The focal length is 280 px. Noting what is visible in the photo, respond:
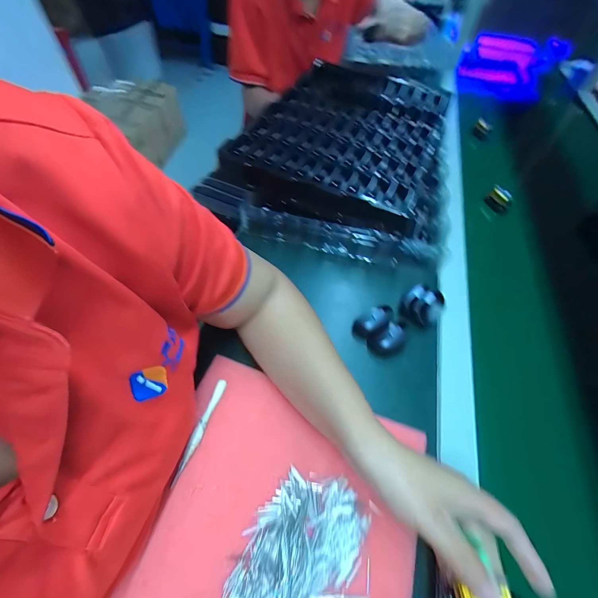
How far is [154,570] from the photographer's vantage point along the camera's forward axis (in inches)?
9.51

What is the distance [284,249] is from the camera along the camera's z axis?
0.485 meters

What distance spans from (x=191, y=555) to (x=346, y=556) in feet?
0.450

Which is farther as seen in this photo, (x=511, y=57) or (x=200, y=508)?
(x=511, y=57)

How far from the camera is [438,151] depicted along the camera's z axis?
604 millimetres

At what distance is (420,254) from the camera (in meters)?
0.432

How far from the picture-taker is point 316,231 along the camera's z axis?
0.446 m

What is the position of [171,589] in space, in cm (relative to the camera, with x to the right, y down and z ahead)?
(-10.7, 24.3, 23.6)

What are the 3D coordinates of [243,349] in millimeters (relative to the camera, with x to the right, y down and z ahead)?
(-71, 65, 361)

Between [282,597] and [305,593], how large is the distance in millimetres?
19

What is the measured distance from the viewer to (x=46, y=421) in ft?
0.485

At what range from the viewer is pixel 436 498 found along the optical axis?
221mm

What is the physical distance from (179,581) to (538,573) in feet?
0.919

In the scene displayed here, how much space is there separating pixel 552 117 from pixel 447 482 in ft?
4.417

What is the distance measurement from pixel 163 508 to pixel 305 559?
0.139m

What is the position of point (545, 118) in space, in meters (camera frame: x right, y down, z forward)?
(0.881, -0.645, 1.005)

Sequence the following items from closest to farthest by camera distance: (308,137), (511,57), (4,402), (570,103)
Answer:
(4,402), (308,137), (570,103), (511,57)

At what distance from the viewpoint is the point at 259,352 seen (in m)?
0.327

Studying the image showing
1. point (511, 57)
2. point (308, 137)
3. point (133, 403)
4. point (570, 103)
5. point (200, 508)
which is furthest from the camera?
point (511, 57)

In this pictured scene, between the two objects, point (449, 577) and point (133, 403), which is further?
point (449, 577)

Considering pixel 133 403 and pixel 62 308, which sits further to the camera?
pixel 133 403

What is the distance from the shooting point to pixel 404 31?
63.8cm

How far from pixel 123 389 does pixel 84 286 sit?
0.076 metres
